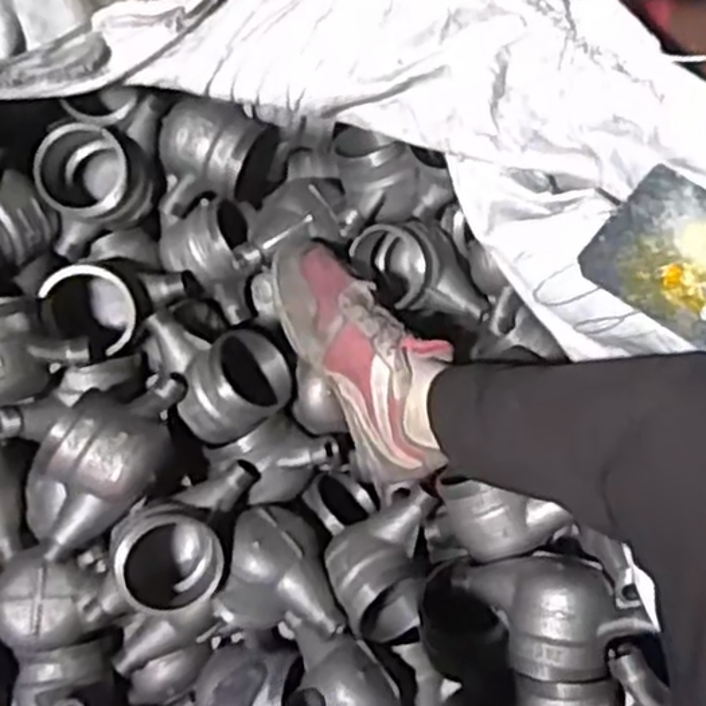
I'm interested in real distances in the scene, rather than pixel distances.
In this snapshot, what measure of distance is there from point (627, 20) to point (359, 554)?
0.47 m

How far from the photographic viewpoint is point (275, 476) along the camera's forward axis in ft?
2.66

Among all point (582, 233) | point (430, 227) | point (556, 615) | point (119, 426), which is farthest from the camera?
point (430, 227)

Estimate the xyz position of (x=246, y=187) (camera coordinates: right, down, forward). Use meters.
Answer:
(-0.097, -0.159, 0.870)

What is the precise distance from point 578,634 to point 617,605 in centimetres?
3.9

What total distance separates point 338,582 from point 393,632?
7.3 cm

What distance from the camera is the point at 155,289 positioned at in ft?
2.66

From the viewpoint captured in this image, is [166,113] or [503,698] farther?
[166,113]

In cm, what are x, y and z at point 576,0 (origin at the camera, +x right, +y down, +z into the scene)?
(14.6, -23.0, 55.5)

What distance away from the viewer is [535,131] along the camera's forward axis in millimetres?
584

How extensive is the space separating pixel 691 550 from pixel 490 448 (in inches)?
8.53

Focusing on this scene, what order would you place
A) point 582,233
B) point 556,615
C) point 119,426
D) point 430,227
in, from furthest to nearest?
point 430,227
point 119,426
point 556,615
point 582,233

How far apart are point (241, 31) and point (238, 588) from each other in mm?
427

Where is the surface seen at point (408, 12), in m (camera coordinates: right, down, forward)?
(0.039, -0.227, 0.586)

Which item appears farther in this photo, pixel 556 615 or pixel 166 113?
pixel 166 113

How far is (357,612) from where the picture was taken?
2.452 ft

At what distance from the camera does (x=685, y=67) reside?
1.738 ft

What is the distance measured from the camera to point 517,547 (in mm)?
695

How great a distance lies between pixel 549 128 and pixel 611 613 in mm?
358

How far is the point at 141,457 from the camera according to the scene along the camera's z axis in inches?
28.54

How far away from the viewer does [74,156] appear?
2.640ft

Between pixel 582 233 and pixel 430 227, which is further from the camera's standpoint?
pixel 430 227

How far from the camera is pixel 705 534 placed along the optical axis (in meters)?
0.43
